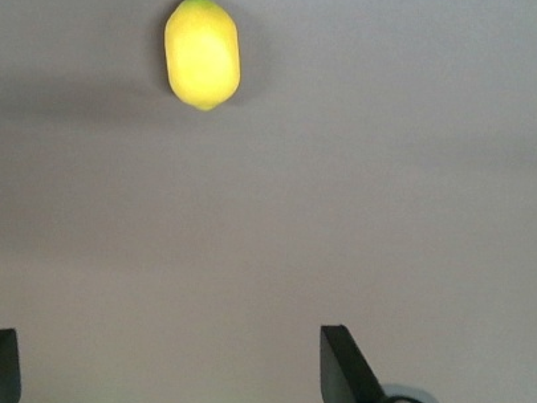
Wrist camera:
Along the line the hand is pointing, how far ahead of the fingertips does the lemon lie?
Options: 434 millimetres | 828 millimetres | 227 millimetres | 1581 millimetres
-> 227 millimetres
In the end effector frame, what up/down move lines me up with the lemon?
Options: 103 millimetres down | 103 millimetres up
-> 103 millimetres up
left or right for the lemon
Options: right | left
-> right
